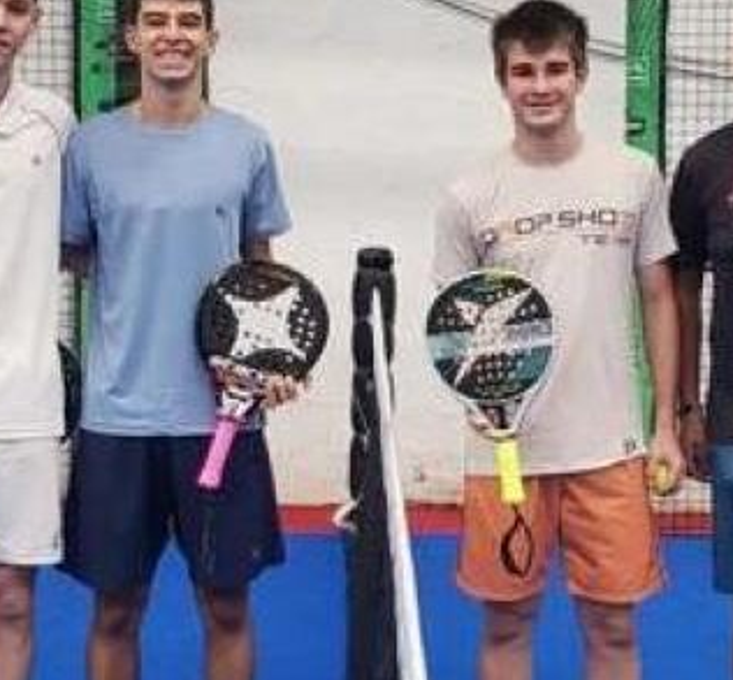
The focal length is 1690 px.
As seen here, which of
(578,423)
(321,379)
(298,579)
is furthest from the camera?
(321,379)

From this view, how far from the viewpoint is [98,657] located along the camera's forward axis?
131 inches

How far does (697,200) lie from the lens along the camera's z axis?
10.6 feet

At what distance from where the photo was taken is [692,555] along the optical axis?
230 inches

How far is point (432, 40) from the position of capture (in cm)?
629

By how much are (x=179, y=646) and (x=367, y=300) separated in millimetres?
1700

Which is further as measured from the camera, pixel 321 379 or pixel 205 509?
pixel 321 379

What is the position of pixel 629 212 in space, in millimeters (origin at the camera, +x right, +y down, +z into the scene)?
(498, -241, 3186)

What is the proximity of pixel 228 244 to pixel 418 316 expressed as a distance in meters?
3.35

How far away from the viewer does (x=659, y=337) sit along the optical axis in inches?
129

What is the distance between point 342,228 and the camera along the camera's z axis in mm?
6381

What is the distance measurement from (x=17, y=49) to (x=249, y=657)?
1263mm

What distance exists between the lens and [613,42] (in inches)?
247

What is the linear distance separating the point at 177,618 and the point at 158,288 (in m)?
2.09

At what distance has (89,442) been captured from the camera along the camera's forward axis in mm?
3219

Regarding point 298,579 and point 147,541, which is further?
point 298,579

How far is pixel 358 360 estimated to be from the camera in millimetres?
3536

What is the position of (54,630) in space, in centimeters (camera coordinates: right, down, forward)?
(-89, 83, 490)

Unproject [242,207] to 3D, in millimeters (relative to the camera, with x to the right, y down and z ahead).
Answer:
(-237, -252, 3218)

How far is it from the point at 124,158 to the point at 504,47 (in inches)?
29.2

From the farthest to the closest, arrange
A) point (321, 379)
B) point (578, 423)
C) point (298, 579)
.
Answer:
point (321, 379), point (298, 579), point (578, 423)

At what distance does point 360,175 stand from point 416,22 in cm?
61

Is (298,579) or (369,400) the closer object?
(369,400)
